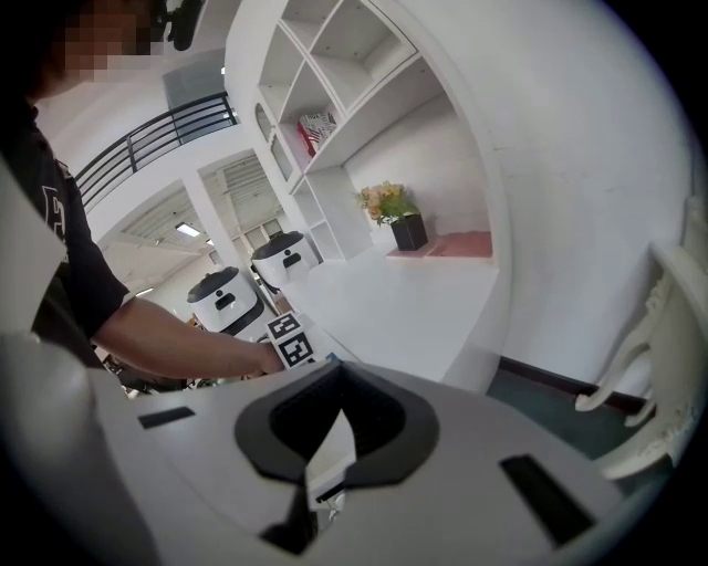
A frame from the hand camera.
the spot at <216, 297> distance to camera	1.113 meters
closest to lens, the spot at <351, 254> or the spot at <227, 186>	the spot at <351, 254>
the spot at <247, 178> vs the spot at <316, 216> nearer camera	the spot at <316, 216>
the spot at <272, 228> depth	5.818 meters
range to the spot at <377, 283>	0.543 meters
